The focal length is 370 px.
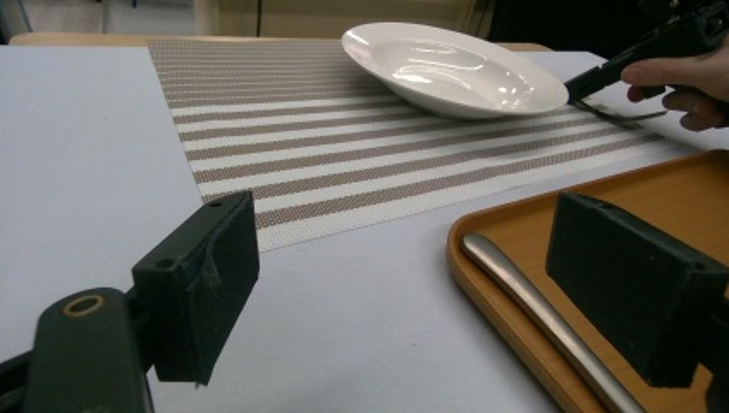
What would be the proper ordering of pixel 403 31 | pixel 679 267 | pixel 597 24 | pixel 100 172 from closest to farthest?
pixel 679 267 < pixel 100 172 < pixel 403 31 < pixel 597 24

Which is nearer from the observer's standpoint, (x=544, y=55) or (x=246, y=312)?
(x=246, y=312)

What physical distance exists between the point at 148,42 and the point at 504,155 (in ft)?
1.125

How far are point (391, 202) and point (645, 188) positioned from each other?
0.705ft

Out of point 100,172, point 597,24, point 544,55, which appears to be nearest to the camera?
point 100,172

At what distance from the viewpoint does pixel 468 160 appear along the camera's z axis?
28.0cm

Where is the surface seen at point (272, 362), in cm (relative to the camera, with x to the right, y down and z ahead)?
(-3.4, 5.8, 13.8)

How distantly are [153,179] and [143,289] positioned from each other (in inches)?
6.38

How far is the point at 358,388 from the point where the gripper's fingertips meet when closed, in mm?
66

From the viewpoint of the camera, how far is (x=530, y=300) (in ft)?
0.560

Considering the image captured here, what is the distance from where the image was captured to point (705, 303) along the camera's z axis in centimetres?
6.4

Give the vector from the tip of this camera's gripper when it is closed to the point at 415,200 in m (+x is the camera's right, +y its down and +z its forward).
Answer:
(0.022, -0.010, 0.118)

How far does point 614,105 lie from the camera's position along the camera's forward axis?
44.7cm

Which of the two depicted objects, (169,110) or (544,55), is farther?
(544,55)

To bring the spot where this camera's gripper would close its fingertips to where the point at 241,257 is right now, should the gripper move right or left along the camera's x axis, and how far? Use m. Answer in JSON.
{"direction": "left", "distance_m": 0.040}

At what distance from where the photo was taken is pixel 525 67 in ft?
1.270

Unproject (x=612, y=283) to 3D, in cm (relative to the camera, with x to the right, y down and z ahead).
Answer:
(5.5, 1.7, 8.1)

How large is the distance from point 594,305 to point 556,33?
1519mm

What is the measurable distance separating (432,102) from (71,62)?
11.25 inches

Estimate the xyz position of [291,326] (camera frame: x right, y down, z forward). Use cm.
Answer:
(-2.9, 4.9, 15.1)

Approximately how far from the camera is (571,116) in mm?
393

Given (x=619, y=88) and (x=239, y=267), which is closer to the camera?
(x=239, y=267)

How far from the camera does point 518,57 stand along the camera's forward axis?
40.3 cm

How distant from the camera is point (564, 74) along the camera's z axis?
20.33 inches

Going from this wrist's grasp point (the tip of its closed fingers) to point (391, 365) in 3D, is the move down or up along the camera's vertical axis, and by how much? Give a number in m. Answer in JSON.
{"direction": "down", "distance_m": 0.056}

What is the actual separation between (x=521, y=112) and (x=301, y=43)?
0.865ft

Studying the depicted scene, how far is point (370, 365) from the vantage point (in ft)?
0.471
